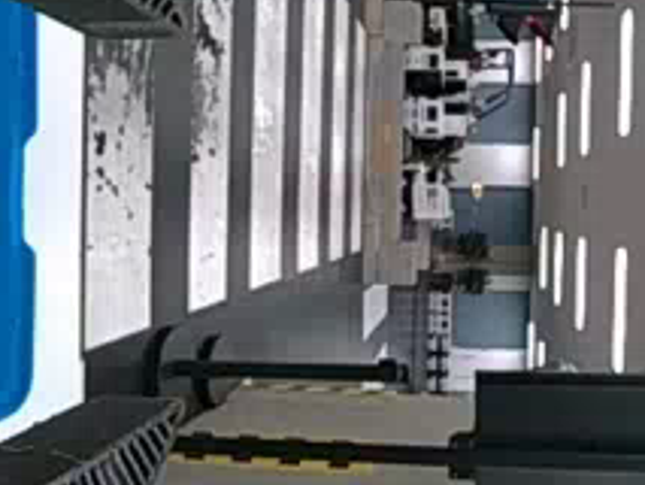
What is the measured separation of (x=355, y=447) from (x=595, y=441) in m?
0.622

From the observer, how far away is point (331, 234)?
5492mm

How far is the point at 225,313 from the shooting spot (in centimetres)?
322.9

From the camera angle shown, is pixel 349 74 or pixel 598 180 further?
pixel 598 180

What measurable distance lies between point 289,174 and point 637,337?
145.89 inches

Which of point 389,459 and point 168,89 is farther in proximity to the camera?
point 168,89

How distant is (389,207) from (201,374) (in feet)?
16.748

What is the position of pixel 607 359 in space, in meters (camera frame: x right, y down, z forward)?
(3.028, 1.252, 6.653)

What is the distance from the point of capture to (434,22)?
30.280 feet

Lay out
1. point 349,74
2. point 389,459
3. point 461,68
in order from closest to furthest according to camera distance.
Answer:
1. point 389,459
2. point 349,74
3. point 461,68

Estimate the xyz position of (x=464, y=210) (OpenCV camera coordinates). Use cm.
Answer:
(275.9, -61.2, 1239.2)

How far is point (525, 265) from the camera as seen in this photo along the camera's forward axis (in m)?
12.107

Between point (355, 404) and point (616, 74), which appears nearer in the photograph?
point (355, 404)

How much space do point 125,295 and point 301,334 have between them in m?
2.373

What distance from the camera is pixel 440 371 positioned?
40.862 ft

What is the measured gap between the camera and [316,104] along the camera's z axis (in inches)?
186.53

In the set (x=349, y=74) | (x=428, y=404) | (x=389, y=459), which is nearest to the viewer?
(x=389, y=459)

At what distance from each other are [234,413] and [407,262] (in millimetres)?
4785

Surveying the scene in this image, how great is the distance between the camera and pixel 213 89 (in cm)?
293.6

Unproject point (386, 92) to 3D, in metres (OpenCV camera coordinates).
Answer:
(0.747, -1.729, 7.478)

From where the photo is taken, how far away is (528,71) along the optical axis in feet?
39.054

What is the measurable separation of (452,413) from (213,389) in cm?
106.4

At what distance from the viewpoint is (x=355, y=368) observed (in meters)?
2.510
